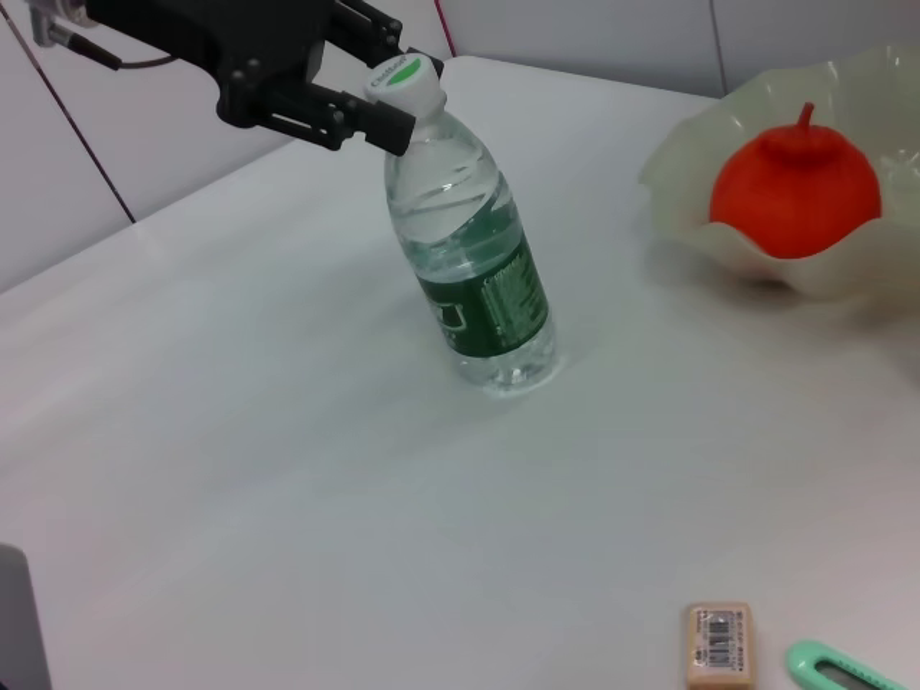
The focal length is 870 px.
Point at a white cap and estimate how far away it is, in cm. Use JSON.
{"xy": [404, 82], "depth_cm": 39.5}
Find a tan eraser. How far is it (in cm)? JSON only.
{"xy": [720, 626], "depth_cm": 30.6}
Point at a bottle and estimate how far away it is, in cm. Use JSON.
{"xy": [454, 216], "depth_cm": 41.8}
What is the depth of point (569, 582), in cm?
35.5
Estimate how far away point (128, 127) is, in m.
0.863
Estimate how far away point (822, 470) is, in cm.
36.0
